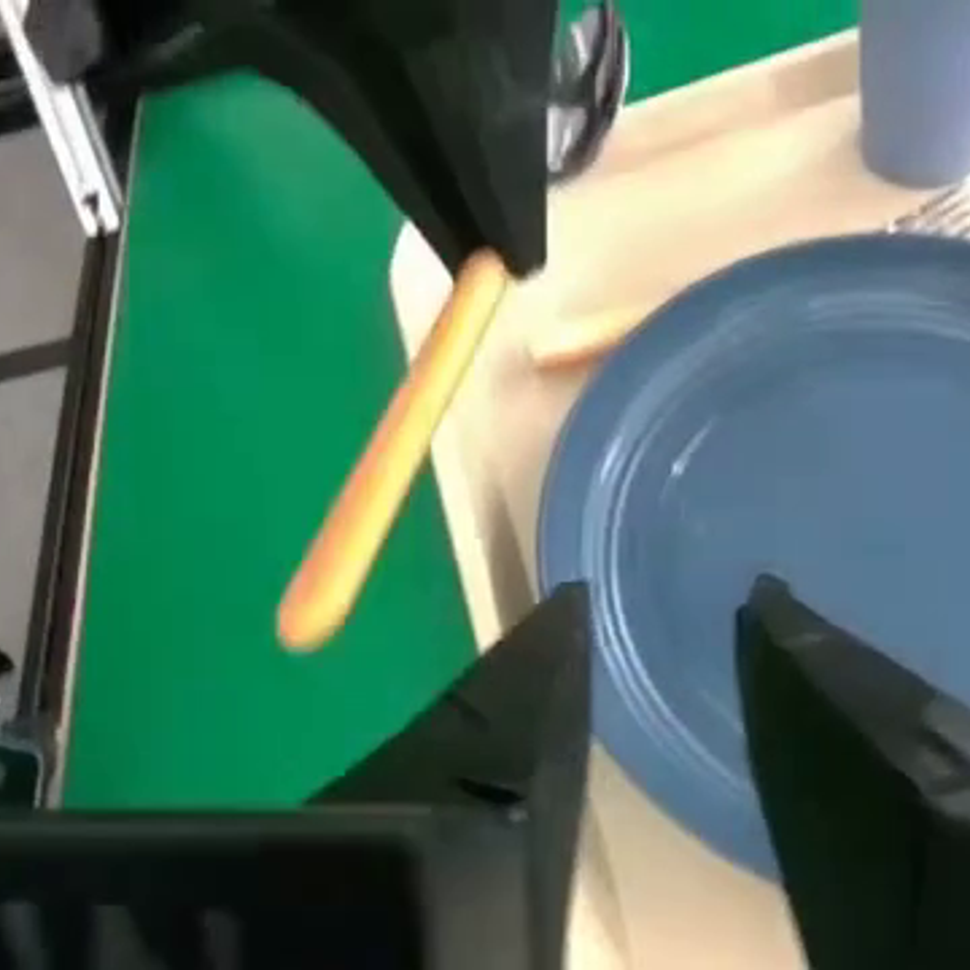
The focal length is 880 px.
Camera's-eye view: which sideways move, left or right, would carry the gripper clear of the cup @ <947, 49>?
left
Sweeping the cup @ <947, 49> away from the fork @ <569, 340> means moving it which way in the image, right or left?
right
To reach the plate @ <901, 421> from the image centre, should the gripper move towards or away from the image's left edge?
away from
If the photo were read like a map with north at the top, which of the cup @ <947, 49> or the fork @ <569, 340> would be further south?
the fork
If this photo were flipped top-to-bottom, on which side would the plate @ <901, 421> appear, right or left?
right
